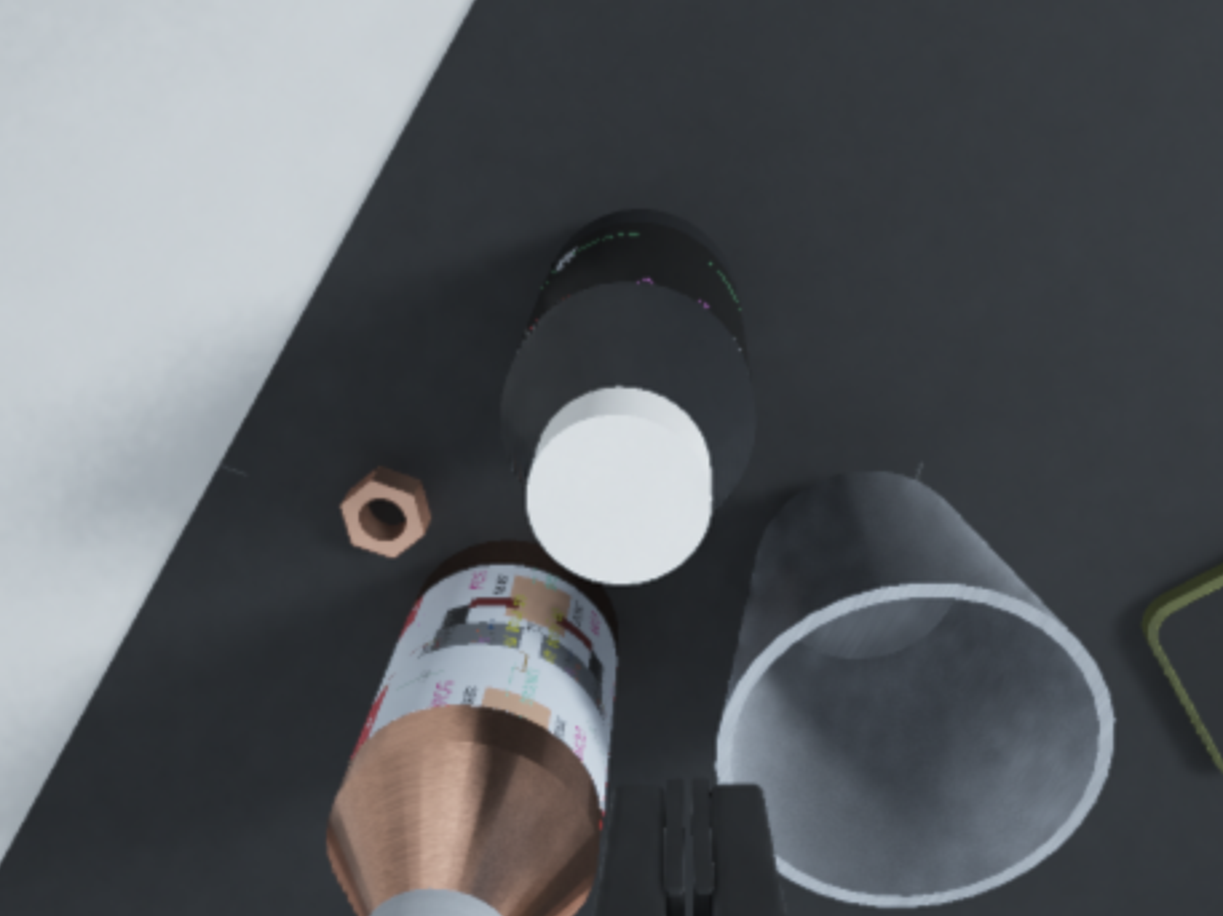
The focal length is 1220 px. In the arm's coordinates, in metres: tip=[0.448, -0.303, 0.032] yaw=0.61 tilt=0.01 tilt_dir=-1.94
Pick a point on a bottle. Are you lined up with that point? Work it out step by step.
Bottle: at (630, 397)
Going straight down, the gripper lands at: (687, 470)
Offset right in the picture ≈ -0.009 m
Offset up in the picture ≈ 0.010 m
Picture right, in the arm's axes = (cos(yaw), sin(yaw)) = (cos(0.61), sin(0.61)) = (0.820, 0.573)
Picture up, in the arm's axes = (-sin(yaw), cos(yaw)) = (-0.573, 0.820)
Move = offset right × picture right + offset up × picture up = -0.009 × (0.820, 0.573) + 0.010 × (-0.573, 0.820) = (-0.013, 0.003) m
Target = tip + move = (0.448, -0.303) + (-0.013, 0.003) = (0.435, -0.300) m
Length of the move = √((-0.013)² + 0.003²) = 0.013 m
Lined up (within 0.02 m)? 0.013 < 0.02, so yes
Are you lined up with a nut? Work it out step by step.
Nut: at (378, 531)
Going straight down, the gripper lands at: (687, 470)
Offset right in the picture ≈ -0.082 m
Offset up in the picture ≈ -0.062 m
Picture right, in the arm's axes = (cos(yaw), sin(yaw)) = (cos(0.61), sin(0.61)) = (0.820, 0.573)
Picture up, in the arm's axes = (-sin(yaw), cos(yaw)) = (-0.573, 0.820)
Move = offset right × picture right + offset up × picture up = -0.082 × (0.820, 0.573) + (-0.062) × (-0.573, 0.820) = (-0.032, -0.098) m
Target = tip + move = (0.448, -0.303) + (-0.032, -0.098) = (0.416, -0.401) m
Length of the move = √((-0.032)² + (-0.098)²) = 0.103 m
Lined up (within 0.02 m)? 0.103 ≥ 0.02, so no
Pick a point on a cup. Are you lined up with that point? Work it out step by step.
Cup: at (905, 700)
Going straight down, the gripper lands at: (687, 470)
Offset right in the picture ≈ 0.057 m
Offset up in the picture ≈ -0.106 m
Picture right, in the arm's axes = (cos(yaw), sin(yaw)) = (cos(0.61), sin(0.61)) = (0.820, 0.573)
Picture up, in the arm's axes = (-sin(yaw), cos(yaw)) = (-0.573, 0.820)
Move = offset right × picture right + offset up × picture up = 0.057 × (0.820, 0.573) + (-0.106) × (-0.573, 0.820) = (0.107, -0.054) m
Target = tip + move = (0.448, -0.303) + (0.107, -0.054) = (0.555, -0.357) m
Length of the move = √(0.107² + (-0.054)²) = 0.120 m
Lined up (within 0.02 m)? 0.120 ≥ 0.02, so no
